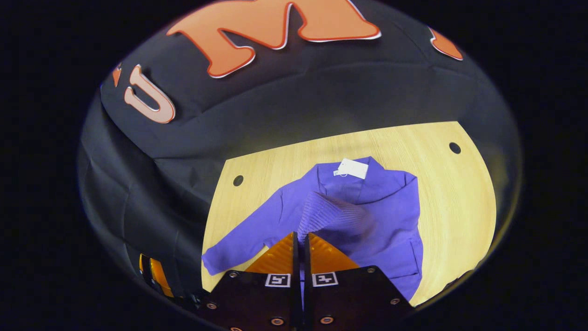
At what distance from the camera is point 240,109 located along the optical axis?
0.374 meters

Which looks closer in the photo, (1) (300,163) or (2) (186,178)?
(1) (300,163)

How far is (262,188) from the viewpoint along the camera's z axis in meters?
0.517

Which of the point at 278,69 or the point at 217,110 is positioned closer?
the point at 278,69

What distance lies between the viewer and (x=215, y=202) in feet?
1.865

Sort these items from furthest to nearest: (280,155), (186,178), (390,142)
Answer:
(186,178) > (280,155) > (390,142)

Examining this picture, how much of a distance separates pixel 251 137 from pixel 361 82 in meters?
0.413

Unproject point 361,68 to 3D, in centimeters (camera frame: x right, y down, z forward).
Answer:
(14.7, -24.4, 23.7)

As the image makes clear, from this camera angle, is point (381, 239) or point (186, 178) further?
point (186, 178)

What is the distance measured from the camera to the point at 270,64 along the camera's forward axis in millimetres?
241

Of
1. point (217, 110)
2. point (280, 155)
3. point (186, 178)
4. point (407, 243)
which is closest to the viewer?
point (407, 243)

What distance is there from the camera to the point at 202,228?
2.358 feet

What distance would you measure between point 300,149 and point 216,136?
328 millimetres

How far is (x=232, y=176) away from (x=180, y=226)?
0.543 m

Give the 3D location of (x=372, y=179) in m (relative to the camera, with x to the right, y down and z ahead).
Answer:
(0.220, 0.043, 0.377)

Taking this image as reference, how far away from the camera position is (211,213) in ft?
1.754

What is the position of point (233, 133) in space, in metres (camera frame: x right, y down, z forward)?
(-0.212, -0.129, 0.483)

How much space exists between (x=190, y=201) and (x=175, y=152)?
0.430 meters

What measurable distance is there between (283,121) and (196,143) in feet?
1.248

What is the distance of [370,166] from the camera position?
1.312ft

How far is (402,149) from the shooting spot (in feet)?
1.324

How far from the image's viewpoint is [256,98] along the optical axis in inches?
13.34

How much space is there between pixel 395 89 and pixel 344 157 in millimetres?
297
